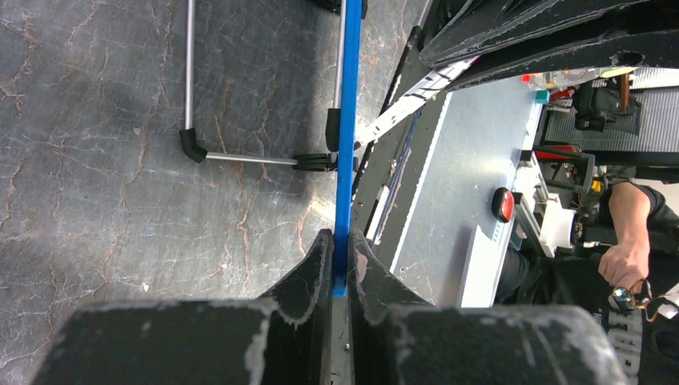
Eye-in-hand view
**How far away from the viewer does the spot at <363, 46> sit?**
37.6 centimetres

**How far away from the viewer does the spot at <652, 24> sit?**
12.4 centimetres

**How far away from the viewer does the spot at <220, 128> sit?**
26.4 centimetres

